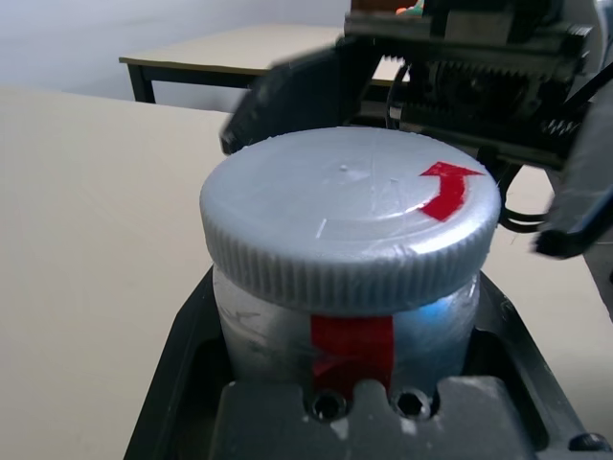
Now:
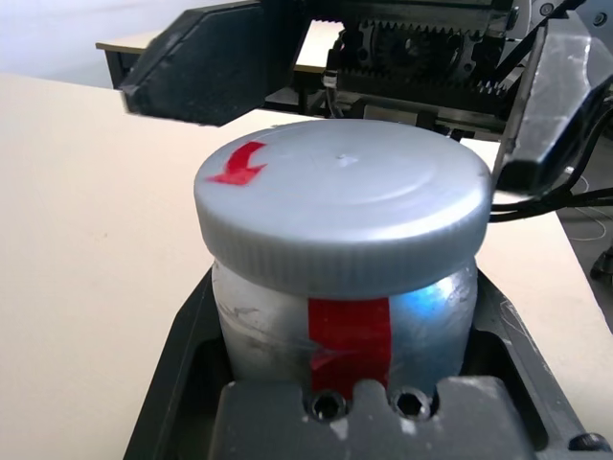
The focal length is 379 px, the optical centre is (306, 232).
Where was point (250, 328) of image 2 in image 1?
moved
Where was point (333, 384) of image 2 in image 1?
on the gripper
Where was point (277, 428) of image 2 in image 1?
on the gripper
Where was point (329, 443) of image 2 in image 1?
on the gripper
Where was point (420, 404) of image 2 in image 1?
on the gripper
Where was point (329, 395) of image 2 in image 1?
on the gripper
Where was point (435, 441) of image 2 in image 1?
on the gripper
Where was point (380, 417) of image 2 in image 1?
on the gripper
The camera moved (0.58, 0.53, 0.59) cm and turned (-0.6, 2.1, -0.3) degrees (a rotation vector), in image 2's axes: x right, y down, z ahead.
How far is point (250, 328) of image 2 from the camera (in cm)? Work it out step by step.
Match in image 1: it moved, so can't triangulate
Depth ≈ 8.2 cm
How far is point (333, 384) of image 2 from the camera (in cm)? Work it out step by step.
Match in image 1: it moves with the camera, so can't triangulate
Depth ≈ 7.8 cm
